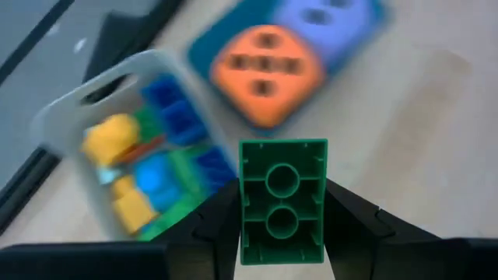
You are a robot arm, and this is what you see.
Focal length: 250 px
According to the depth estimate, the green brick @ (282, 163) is 8.4 centimetres from the camera.
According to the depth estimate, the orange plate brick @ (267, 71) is 22.4 centimetres from the camera.
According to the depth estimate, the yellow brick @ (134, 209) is 24.9 centimetres from the camera.
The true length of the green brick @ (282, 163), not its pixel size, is 4.3 centimetres.
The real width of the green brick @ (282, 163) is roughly 2.8 centimetres.
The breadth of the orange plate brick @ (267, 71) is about 8.5 centimetres.
